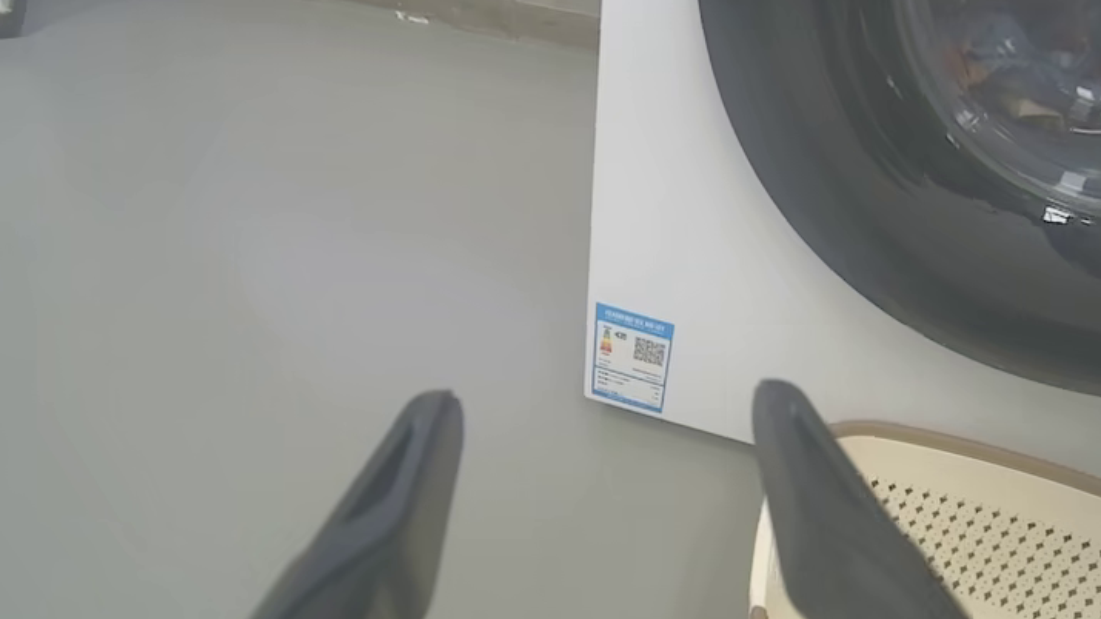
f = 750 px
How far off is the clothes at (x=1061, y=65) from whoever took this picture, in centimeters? 44.1 centimeters
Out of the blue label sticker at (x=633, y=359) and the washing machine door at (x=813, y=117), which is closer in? The washing machine door
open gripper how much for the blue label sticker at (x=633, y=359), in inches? 2.7 inches
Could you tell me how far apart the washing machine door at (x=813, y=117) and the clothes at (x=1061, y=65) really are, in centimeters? 16.0 centimeters
